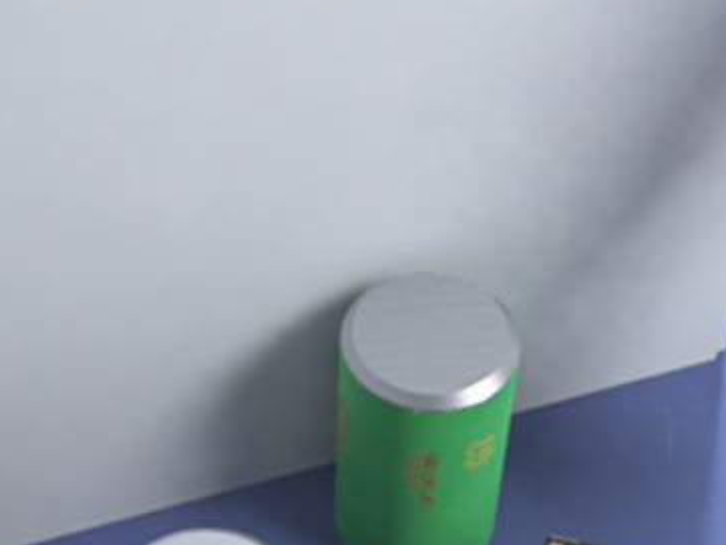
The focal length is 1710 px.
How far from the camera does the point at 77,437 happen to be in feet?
2.172

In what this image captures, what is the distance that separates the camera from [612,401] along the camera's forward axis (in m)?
0.760

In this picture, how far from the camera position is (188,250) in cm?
60.6

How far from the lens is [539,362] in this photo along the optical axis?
732mm

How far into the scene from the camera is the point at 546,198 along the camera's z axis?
0.653 meters
